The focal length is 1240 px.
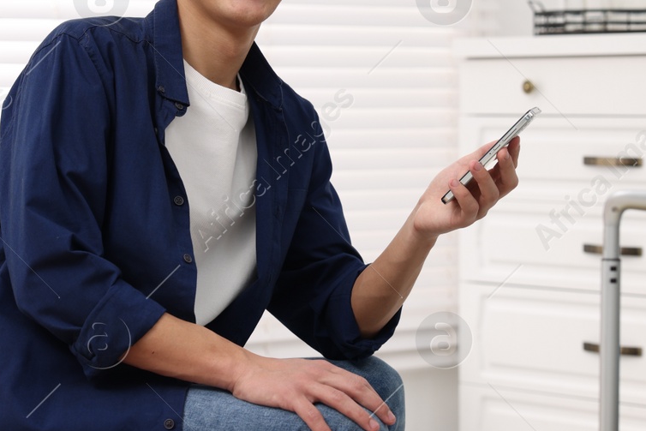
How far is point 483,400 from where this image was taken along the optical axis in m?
3.32

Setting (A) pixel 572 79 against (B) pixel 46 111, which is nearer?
(B) pixel 46 111

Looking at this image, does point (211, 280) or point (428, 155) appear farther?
point (428, 155)

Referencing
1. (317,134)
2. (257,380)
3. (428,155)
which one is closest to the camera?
(257,380)

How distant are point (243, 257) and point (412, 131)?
2.09 meters

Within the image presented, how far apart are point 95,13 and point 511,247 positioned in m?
1.25

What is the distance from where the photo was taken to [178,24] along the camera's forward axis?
1727 millimetres

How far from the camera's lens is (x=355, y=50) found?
3.68m

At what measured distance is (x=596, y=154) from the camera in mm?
3057

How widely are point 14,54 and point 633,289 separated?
165 cm

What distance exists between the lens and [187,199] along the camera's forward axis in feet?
5.43

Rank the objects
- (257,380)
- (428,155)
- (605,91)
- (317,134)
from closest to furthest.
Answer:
(257,380) < (317,134) < (605,91) < (428,155)

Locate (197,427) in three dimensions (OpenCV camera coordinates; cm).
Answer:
(-15, 25, 149)

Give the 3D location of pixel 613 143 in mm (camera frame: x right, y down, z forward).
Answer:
(697, -174, 3016)

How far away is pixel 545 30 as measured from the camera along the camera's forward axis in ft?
10.9

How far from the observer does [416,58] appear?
12.5 feet

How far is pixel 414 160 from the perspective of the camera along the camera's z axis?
3.79 meters

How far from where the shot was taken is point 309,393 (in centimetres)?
150

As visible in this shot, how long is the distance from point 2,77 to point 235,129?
1564 millimetres

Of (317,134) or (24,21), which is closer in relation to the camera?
(317,134)

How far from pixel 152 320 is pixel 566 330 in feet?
6.05

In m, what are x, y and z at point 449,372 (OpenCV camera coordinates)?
(0.39, 0.48, 3.84)

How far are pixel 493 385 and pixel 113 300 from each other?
6.46 feet
